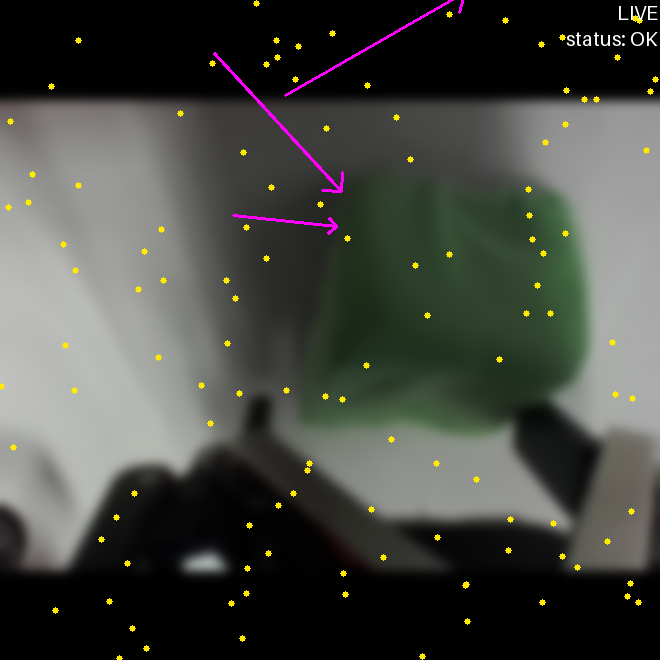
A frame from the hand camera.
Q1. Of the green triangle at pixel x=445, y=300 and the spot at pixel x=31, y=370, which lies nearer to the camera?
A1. The green triangle at pixel x=445, y=300 is closer to the camera.

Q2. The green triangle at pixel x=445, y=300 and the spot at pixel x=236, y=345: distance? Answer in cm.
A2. approx 8.0 cm

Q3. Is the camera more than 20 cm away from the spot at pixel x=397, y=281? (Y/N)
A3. N

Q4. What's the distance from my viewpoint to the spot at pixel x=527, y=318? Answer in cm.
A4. 12.5 cm or so.

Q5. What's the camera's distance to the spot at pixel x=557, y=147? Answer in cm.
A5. Somewhere near 15.0 cm.

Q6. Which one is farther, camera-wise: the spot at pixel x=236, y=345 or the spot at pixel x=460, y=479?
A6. The spot at pixel x=460, y=479, by depth.

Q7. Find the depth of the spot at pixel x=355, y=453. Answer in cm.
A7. The depth is 18.4 cm.

